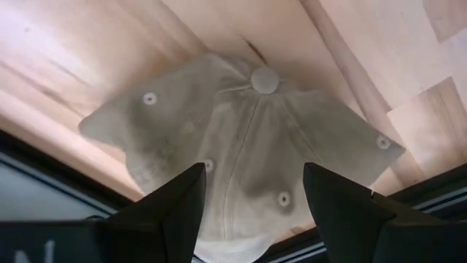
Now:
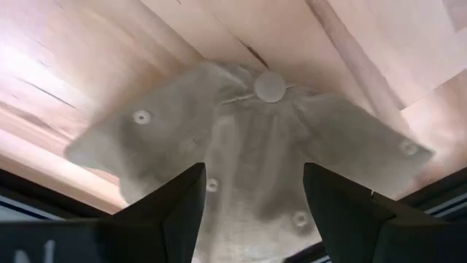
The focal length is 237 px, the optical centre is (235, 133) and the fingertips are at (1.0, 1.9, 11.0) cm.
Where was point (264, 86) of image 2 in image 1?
[260, 79]
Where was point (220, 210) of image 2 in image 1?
[213, 186]
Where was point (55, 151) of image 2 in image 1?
[69, 126]
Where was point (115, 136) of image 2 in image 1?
[126, 115]
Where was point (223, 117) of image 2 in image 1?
[222, 104]
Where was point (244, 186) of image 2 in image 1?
[235, 167]
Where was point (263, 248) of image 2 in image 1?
[250, 224]
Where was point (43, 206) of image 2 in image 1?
[57, 176]
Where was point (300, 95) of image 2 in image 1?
[291, 89]
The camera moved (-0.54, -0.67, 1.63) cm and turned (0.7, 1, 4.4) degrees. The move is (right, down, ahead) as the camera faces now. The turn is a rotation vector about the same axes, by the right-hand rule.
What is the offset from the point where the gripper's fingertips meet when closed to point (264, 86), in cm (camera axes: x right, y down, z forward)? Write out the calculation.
In image 1: (260, 79)
Lens distortion: small
Without the rotation = (260, 79) rotated by (-0.7, -1, -4.4) degrees = (252, 81)
Shift in x = 252 - 264 = -12 px
Pixels from centre = 252 - 235 = 17 px
Depth = (focal length × move right - pixels from centre × move ahead) / shift = (237 × (-0.54) - 17 × 1.63) / (-12) = (-127.98 - 27.71) / (-12) = -155.69 / (-12) = 13.0 cm
Right of the camera = (x - centre x) × depth / focal length = (264 - 235) × 13.0 / 237 = 1.6 cm
Down from the camera = (y - centre y) × depth / focal length = (86 - 133) × 13.0 / 237 = -2.6 cm
Offset = (right, down, depth) - fingertips = (1.6, -2.6, 13.0) - (1.0, 1.9, 11.0) = (0.6, -4.5, 2.0) cm
Would the fingertips close on that exact spot? no
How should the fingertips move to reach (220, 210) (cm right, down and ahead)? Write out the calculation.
In image 1: (213, 186)
Lens distortion: small
Without the rotation = (213, 186) rotated by (-0.7, -1, -4.4) degrees = (213, 191)
Shift in y = 191 - 210 = -19 px
Pixels from centre = 191 - 133 = 58 px
Depth = (focal length × move down - pixels from centre × move ahead) / shift = (237 × (-0.67) - 58 × 1.63) / (-19) = (-158.79 - 94.54) / (-19) = -253.33 / (-19) = 13.3 cm
Right of the camera = (x - centre x) × depth / focal length = (220 - 235) × 13.3 / 237 = -0.8 cm
Down from the camera = (y - centre y) × depth / focal length = (210 - 133) × 13.3 / 237 = 4.3 cm
Offset = (right, down, depth) - fingertips = (-0.8, 4.3, 13.3) - (1.0, 1.9, 11.0) = (-1.8, 2.4, 2.3) cm
Would the fingertips close on that exact spot? no
